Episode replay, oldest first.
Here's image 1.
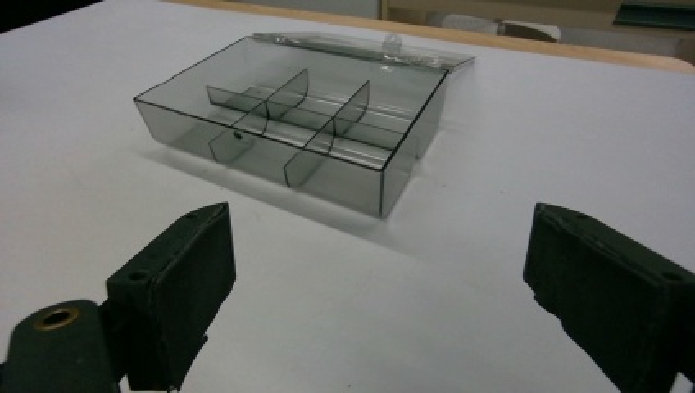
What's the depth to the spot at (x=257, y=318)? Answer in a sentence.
The z-distance from the camera to the spot at (x=257, y=318) is 6.6 in.
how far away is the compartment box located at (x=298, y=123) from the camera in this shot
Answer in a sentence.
From the lens, the compartment box located at (x=298, y=123) is about 11.1 in away.
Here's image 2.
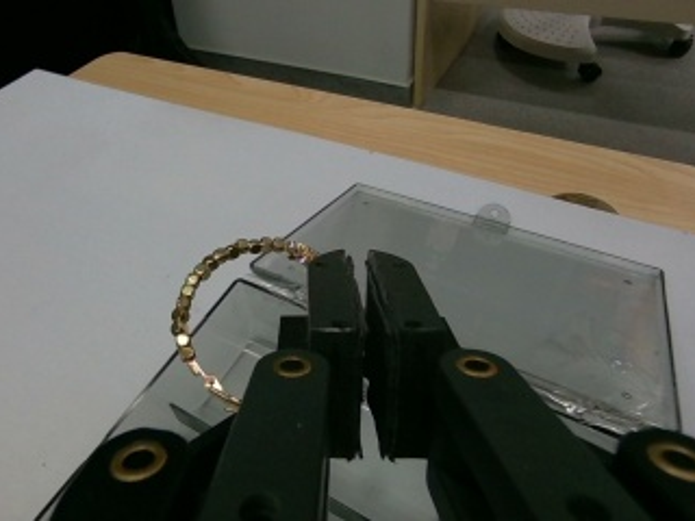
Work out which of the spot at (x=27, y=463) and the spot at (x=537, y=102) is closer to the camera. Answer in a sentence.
Of the spot at (x=27, y=463) and the spot at (x=537, y=102), the camera is closer to the spot at (x=27, y=463).
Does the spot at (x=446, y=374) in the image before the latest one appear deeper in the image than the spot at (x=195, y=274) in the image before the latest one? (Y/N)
Y
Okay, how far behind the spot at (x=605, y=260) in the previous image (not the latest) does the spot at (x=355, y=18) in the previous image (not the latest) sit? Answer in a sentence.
The extra depth of the spot at (x=355, y=18) in the previous image (not the latest) over the spot at (x=605, y=260) in the previous image (not the latest) is 17.9 in.
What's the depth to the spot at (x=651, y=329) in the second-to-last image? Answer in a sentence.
In camera coordinates, the spot at (x=651, y=329) in the second-to-last image has a depth of 2.5 in.
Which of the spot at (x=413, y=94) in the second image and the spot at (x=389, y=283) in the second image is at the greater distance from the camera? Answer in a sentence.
Comparing the spot at (x=389, y=283) in the second image and the spot at (x=413, y=94) in the second image, the more distant object is the spot at (x=413, y=94) in the second image.
